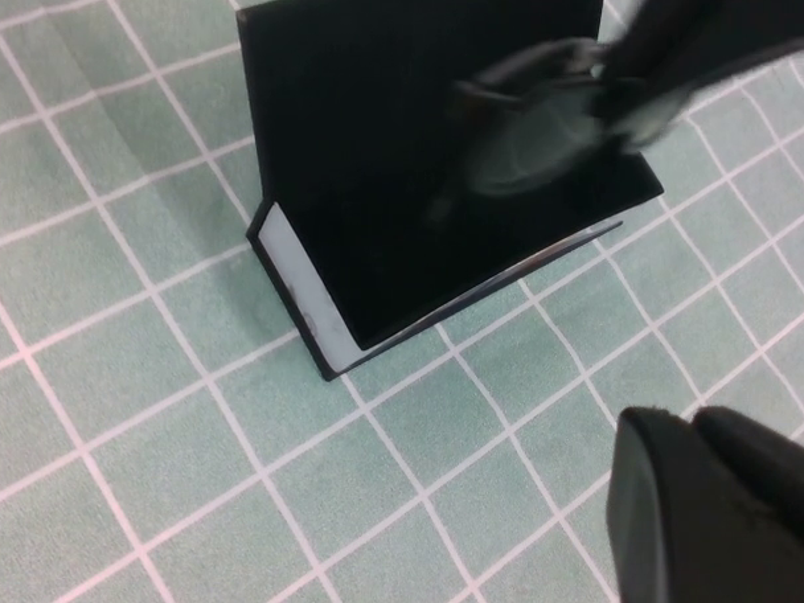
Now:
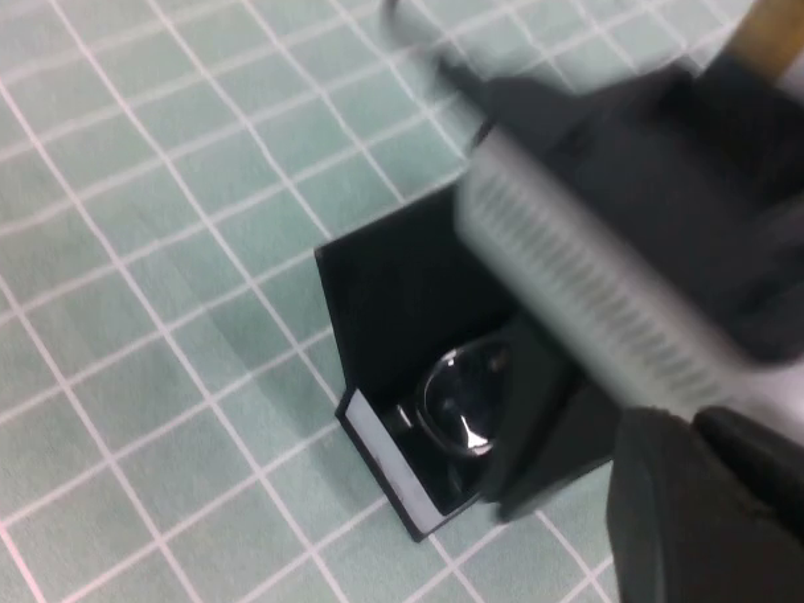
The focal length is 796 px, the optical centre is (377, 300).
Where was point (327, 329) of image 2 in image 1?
[244, 138]
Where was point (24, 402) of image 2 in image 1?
out of view
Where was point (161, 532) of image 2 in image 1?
[28, 343]
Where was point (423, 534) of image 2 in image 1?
[335, 373]
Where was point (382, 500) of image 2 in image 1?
[293, 333]
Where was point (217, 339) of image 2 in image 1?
[110, 132]
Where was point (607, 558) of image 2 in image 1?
[528, 414]
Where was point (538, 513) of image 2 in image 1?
[462, 363]
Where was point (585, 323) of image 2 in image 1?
moved
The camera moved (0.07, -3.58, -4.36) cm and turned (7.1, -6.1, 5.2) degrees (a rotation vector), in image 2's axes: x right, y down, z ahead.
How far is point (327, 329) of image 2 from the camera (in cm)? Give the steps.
Same point in image 1: (244, 138)
Lens distortion: small
With the camera's turn undone = (244, 138) rotated by (-7.1, 6.1, -5.2) degrees = (322, 249)
Shift in y = 249 - 329 = -80 px
Pixels from centre = 249 - 300 = -51 px
Depth = (focal length * move down - pixels from centre * move ahead) / shift = (796 * (-3.58) - (-51) * (-4.36)) / (-80) = (-2849.68 - 222.36) / (-80) = -3072.04 / (-80) = 38.4 cm
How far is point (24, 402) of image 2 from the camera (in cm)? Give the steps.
Same point in image 1: out of view, so can't triangulate
Estimated depth ≈ 34.3 cm
